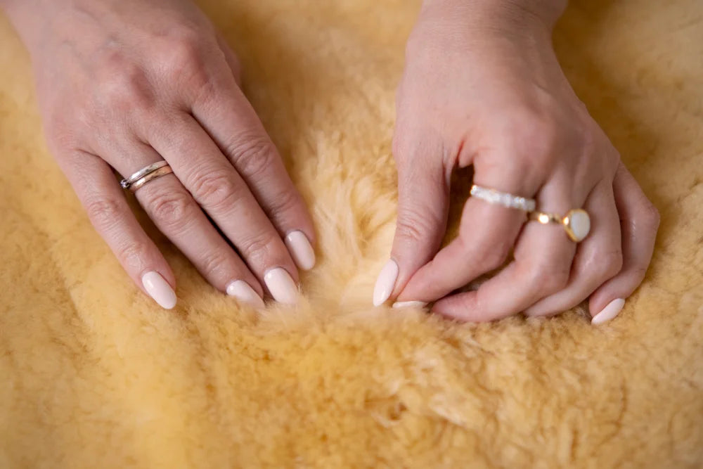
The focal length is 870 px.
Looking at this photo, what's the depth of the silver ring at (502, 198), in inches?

Its depth is about 10.9 in.

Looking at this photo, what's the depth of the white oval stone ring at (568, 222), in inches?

Its depth is about 10.9 in.

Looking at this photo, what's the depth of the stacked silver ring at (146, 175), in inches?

Its depth is about 12.2 in.

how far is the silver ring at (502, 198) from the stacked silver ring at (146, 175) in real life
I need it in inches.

Just about 4.9 in.

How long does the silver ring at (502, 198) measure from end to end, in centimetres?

2.1 cm end to end.

